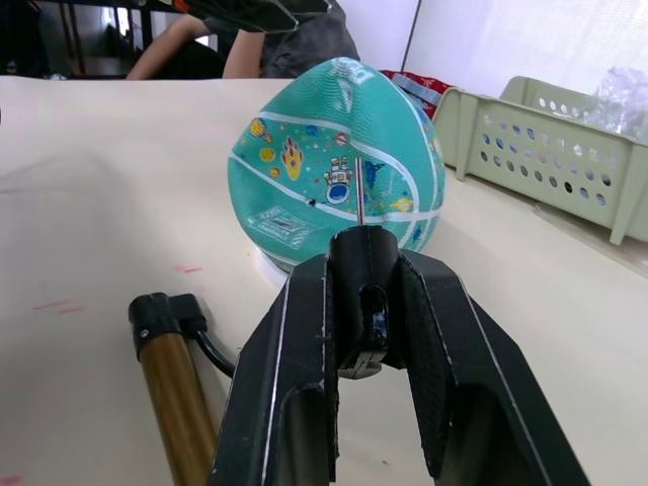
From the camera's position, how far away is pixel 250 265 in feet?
1.139

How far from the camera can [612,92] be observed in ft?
1.858

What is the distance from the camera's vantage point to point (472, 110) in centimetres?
50.3

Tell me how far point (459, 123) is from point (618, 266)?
0.252 metres

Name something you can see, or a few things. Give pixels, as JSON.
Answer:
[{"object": "needle", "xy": [359, 203]}]

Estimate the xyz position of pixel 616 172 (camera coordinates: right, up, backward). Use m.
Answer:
(0.323, 0.074, -0.432)

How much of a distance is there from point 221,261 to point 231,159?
0.088m

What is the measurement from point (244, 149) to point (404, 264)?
273 mm

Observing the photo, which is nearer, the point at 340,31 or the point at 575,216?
the point at 575,216

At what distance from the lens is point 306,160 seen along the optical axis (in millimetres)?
327

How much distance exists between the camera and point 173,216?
0.385 meters

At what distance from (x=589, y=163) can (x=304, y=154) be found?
34.2 centimetres

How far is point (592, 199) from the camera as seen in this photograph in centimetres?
45.5

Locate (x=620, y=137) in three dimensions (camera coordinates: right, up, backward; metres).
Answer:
(0.316, 0.109, -0.417)

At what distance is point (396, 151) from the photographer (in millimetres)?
266

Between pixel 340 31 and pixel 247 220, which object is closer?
pixel 247 220

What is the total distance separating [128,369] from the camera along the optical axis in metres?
0.248

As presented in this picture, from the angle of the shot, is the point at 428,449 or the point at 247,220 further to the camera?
the point at 247,220
